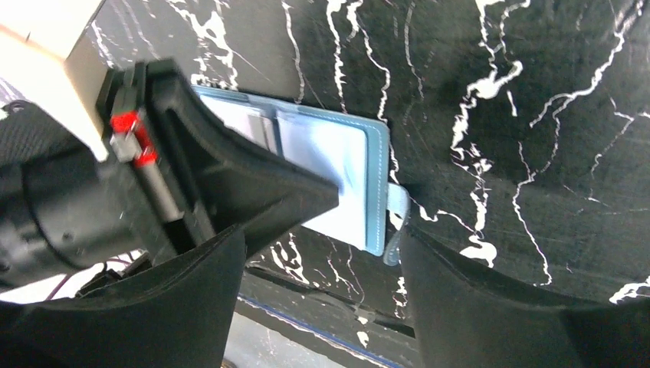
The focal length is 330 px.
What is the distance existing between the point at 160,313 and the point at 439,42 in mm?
142

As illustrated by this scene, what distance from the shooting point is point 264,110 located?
0.213 metres

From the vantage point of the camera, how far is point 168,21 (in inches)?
8.82

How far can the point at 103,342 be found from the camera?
2.18 inches

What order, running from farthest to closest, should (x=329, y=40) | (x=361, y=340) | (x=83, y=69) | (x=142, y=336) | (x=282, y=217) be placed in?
(x=361, y=340) → (x=282, y=217) → (x=329, y=40) → (x=83, y=69) → (x=142, y=336)

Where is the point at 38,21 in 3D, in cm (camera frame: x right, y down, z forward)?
(-8.4, -4.8, 9.6)

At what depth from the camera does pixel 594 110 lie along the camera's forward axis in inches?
4.96

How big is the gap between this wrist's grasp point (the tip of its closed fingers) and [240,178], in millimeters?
50

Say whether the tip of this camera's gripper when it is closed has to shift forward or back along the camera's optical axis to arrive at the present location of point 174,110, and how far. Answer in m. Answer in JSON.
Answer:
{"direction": "back", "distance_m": 0.025}

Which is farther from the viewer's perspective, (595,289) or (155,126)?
(595,289)

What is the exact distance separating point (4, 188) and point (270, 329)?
1.365ft

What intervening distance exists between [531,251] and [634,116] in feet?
0.271

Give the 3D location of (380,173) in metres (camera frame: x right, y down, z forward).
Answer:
(0.032, -0.008, 0.191)

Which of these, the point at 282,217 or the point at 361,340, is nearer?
the point at 282,217

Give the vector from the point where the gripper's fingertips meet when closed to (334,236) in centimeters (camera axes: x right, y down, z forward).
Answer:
(0.9, 1.8, 10.2)

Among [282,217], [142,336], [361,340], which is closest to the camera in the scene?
[142,336]

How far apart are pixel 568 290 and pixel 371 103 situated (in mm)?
146

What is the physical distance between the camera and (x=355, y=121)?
0.181 metres

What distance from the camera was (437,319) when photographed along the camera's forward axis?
0.101 metres

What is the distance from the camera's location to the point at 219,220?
0.173 metres

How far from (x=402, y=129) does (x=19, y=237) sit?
174mm

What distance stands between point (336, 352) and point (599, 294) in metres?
0.298

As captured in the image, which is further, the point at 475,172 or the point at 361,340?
the point at 361,340

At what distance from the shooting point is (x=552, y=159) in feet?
0.474

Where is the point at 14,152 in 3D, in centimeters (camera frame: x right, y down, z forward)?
(-12.9, -1.5, 13.6)

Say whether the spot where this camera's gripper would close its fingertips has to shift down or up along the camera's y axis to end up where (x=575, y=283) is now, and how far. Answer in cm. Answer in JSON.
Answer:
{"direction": "down", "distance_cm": 3.1}

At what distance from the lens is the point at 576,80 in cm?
12.4
